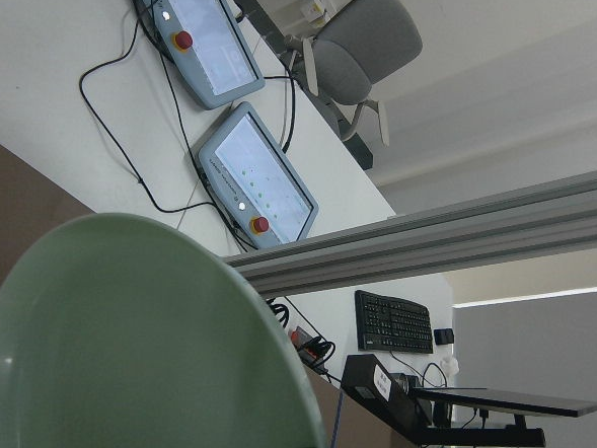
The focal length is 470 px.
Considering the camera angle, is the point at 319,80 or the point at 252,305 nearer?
the point at 252,305

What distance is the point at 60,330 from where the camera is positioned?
9.09 inches

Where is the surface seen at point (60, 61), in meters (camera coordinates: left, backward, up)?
(0.334, -0.653, 0.228)

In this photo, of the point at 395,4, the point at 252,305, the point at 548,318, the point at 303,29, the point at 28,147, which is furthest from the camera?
the point at 303,29

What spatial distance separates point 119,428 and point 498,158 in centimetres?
251.7

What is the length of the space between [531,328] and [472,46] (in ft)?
4.46

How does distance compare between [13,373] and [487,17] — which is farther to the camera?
[487,17]

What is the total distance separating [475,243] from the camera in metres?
0.40

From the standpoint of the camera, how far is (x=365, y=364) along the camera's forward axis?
3.460 feet

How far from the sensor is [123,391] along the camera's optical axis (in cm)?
22.3

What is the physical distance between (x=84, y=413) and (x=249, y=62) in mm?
853

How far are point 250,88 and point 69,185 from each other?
0.44 m

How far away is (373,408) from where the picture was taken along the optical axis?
107.0cm

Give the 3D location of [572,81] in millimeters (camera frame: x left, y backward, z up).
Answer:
(-1305, -2254, 679)

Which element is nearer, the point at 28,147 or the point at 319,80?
the point at 28,147

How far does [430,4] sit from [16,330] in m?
2.35

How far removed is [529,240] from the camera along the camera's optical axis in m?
0.38

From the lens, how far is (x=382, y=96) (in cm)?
260.6

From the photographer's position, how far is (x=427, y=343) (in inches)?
56.60

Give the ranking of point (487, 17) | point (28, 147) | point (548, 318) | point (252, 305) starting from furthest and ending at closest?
1. point (487, 17)
2. point (548, 318)
3. point (28, 147)
4. point (252, 305)

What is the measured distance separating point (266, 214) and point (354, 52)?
1077 mm

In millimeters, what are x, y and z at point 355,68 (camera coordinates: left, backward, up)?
(-217, -1806, 596)

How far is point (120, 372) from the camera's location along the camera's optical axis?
224 mm
